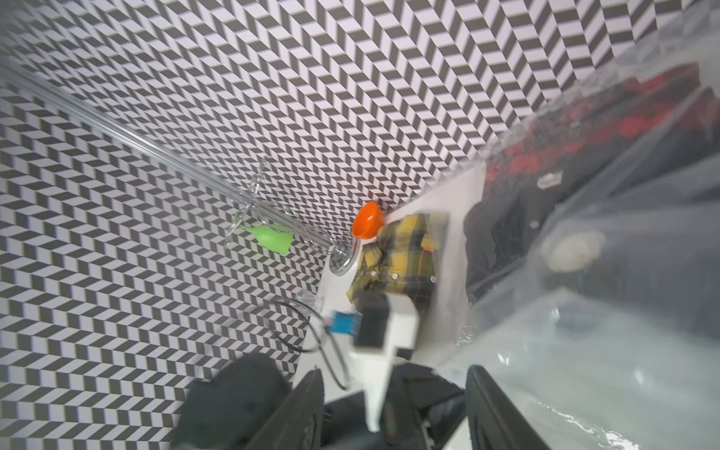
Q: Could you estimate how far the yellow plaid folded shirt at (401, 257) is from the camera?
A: 55.1cm
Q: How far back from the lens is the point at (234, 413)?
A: 15.1cm
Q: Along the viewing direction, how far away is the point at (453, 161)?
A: 59.2cm
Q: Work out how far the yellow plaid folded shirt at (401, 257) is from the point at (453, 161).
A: 24.7cm
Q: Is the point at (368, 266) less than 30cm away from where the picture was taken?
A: No
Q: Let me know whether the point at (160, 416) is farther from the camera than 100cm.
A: No
